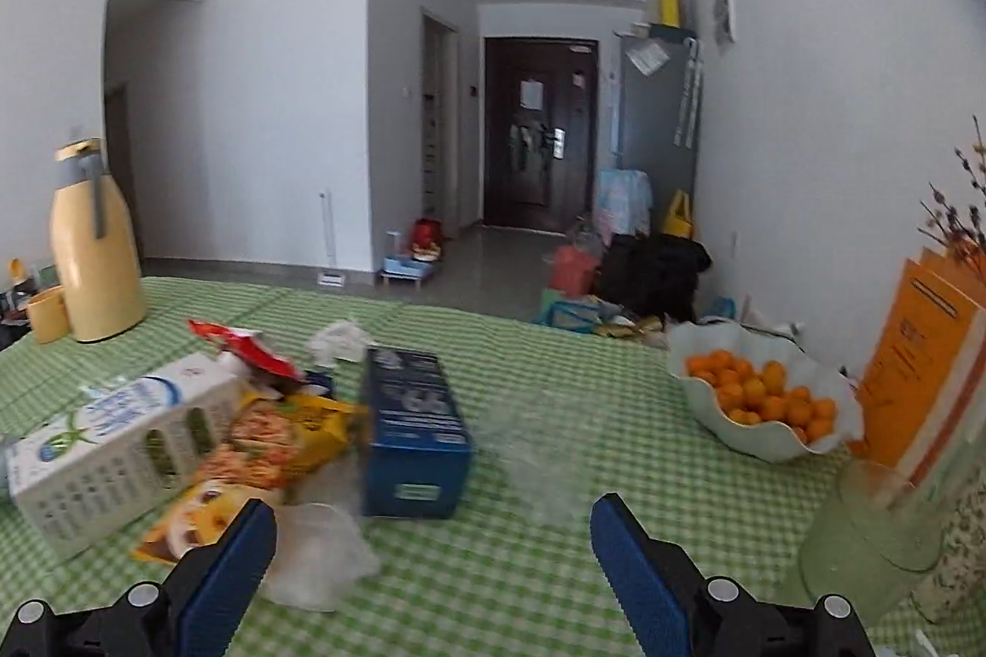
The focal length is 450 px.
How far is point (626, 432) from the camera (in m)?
0.377
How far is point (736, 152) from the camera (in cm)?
137.5
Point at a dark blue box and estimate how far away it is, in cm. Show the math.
Location: (415, 442)
Edges: (364, 432), (468, 432)
Apparent size = 468 - 364 = 104 px
Real size ≈ 6.5 cm
Distance = focal length · real size / apparent size = 450 · 6.5 / 104 = 28.1 cm
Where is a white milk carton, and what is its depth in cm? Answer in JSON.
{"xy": [112, 459], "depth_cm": 24.5}
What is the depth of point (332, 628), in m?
0.221
